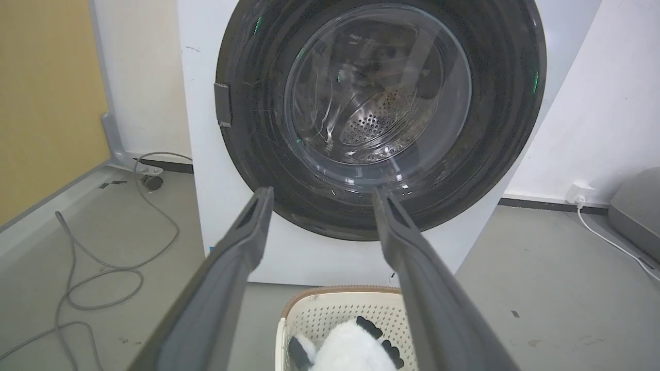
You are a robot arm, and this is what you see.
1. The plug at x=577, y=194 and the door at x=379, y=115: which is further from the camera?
The plug
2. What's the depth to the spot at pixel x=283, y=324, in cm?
41.6 cm
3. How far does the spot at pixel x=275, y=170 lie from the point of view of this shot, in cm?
43.6 cm
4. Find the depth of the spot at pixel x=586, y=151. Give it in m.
1.077 m
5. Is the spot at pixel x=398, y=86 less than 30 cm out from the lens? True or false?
False
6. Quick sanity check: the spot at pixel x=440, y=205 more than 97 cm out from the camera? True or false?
False
